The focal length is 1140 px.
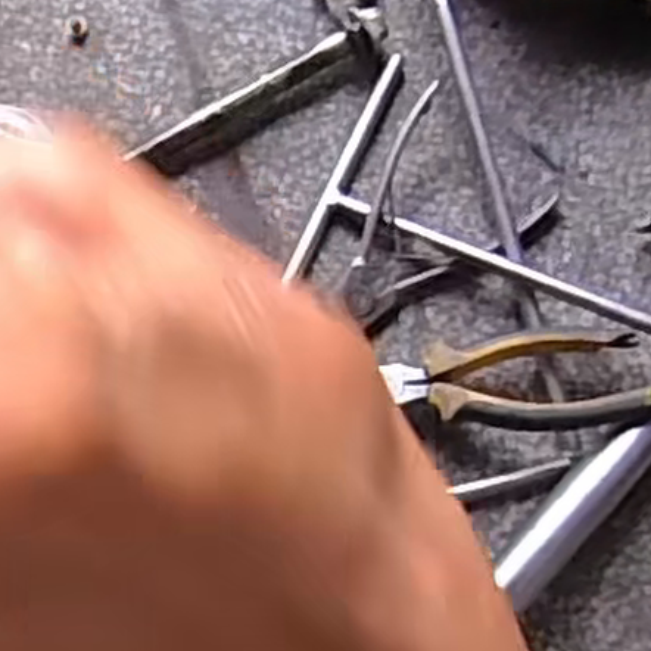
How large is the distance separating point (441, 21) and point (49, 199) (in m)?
0.540

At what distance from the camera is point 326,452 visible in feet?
0.462

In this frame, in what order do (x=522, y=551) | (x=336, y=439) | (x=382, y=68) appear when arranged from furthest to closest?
(x=382, y=68), (x=522, y=551), (x=336, y=439)

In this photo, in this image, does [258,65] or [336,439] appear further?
[258,65]

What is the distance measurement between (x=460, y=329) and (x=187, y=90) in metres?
0.200

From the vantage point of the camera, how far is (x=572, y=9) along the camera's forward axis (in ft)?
2.123

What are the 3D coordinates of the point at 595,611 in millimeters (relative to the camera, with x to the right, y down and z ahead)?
(129, 136, 588)

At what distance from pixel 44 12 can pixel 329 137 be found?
18.1cm

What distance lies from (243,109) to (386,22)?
0.334 feet

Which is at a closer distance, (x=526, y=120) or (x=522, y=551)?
(x=522, y=551)

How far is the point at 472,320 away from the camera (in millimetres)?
613

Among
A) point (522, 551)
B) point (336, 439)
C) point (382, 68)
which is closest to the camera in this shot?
point (336, 439)

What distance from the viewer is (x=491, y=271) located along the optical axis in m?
0.604

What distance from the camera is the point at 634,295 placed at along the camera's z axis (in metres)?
0.625

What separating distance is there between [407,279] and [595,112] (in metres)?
0.150

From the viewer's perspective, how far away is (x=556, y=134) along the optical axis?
0.638m

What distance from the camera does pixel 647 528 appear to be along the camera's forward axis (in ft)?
1.972

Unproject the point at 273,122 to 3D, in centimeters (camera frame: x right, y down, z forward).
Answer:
(-2.9, -11.3, 62.6)

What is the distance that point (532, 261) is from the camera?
0.619 metres

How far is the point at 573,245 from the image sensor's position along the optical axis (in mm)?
626

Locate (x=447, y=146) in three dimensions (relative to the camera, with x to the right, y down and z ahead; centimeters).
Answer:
(6.7, -10.0, 63.4)

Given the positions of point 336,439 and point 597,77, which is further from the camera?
point 597,77

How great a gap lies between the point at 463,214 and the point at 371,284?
6.7 cm
